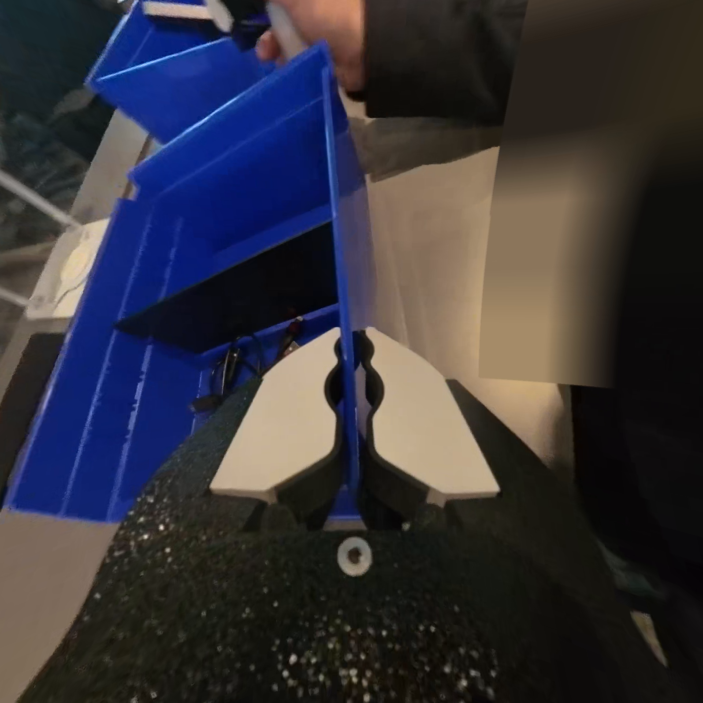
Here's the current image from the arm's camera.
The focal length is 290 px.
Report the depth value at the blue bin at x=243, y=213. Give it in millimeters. 304 millimeters
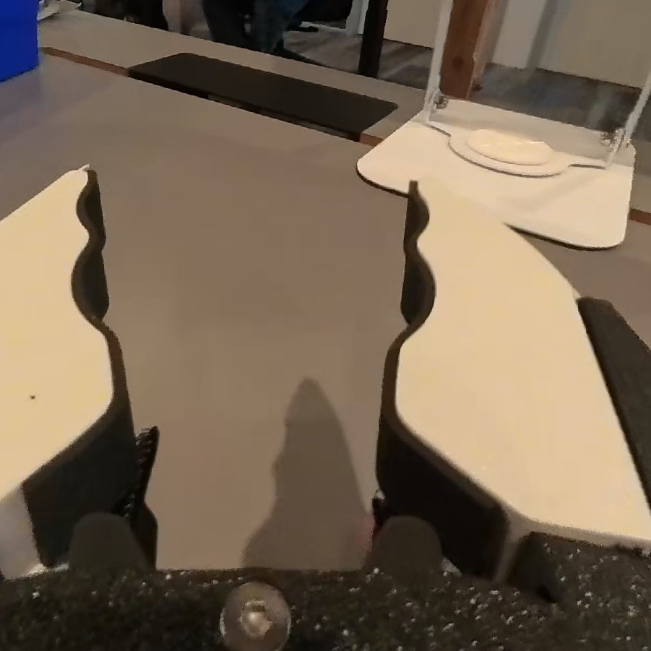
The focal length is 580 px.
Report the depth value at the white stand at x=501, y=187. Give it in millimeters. 397 millimeters
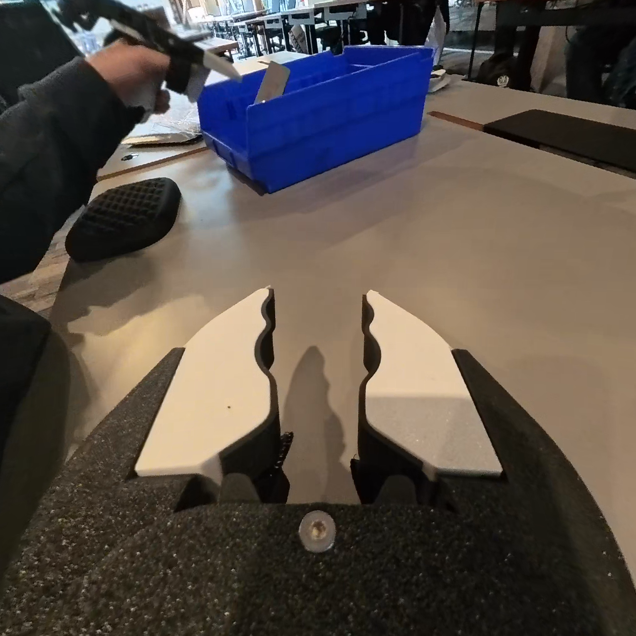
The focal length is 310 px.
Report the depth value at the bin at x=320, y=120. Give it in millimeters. 382 millimeters
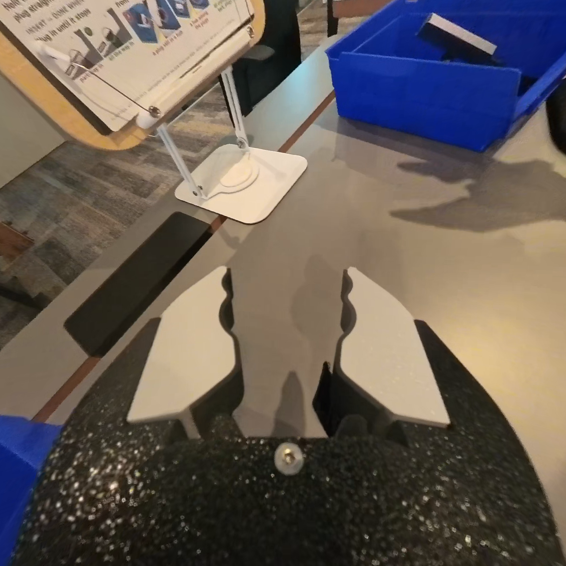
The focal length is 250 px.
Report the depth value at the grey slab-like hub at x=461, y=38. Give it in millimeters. 326 millimeters
